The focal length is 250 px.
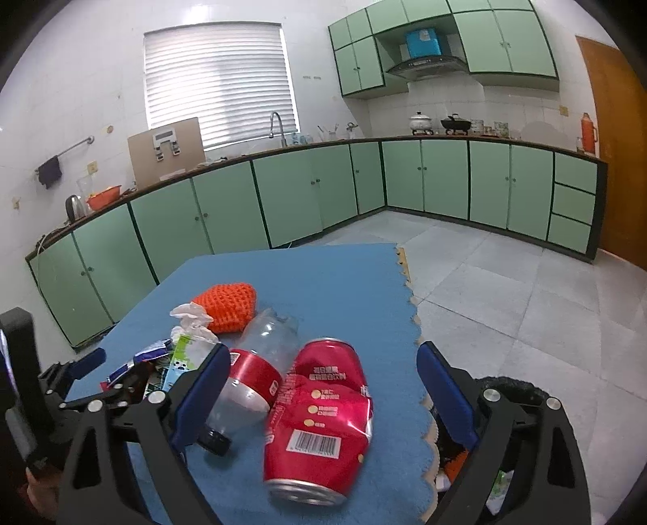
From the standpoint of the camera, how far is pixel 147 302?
1.466 feet

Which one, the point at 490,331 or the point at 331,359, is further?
the point at 490,331

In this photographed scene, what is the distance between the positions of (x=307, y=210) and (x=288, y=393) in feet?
5.981

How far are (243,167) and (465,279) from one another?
153.9 cm

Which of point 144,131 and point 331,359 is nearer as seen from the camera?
point 331,359

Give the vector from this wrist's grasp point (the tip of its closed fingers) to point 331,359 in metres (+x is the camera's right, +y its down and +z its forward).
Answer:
(0.006, 0.035, 0.073)

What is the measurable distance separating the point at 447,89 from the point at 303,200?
6.354 feet

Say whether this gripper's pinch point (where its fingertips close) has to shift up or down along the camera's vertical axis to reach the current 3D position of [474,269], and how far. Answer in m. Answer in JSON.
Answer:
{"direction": "up", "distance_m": 0.068}

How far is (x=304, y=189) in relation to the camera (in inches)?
72.11

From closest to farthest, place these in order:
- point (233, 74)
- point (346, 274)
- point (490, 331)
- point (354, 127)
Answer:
point (346, 274) < point (490, 331) < point (233, 74) < point (354, 127)

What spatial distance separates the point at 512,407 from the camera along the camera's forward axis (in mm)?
55

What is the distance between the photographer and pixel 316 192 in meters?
1.909

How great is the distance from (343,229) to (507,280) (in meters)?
1.439

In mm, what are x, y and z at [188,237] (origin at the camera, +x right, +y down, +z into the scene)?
(-866, -244, 1412)

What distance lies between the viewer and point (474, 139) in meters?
1.461

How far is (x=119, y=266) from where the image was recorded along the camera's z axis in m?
1.155

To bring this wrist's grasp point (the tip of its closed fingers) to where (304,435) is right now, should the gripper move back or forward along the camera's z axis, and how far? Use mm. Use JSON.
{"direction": "forward", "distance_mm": 22}

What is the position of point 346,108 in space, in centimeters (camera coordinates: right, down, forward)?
(26.8, -196.2, 242.5)

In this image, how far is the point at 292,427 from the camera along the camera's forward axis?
0.159 meters

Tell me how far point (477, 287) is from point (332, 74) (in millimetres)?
2689

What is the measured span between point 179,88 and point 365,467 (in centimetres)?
243.6

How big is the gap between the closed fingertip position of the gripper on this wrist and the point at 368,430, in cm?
9.2

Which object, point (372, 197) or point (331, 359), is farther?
point (372, 197)

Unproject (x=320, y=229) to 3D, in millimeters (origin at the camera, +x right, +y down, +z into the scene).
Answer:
(-25, -376, 2041)

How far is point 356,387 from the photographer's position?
187 millimetres

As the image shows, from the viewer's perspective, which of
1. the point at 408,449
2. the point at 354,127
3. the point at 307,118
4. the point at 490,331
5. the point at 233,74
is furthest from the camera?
the point at 354,127

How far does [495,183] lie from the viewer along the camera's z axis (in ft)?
4.879
